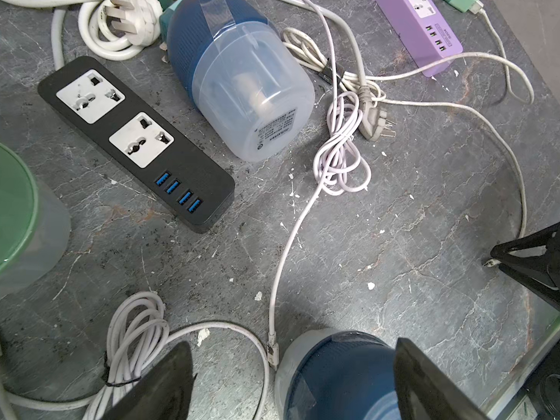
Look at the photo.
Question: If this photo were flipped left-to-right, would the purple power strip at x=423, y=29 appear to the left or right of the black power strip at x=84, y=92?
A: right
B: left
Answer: B

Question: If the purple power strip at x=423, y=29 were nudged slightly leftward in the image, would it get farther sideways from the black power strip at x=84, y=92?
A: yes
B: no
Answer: B

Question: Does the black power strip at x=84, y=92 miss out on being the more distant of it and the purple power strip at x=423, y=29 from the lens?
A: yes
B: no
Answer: A

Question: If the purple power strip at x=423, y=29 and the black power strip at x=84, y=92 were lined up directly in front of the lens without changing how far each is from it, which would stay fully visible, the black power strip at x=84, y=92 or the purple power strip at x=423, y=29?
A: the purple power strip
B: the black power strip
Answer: B

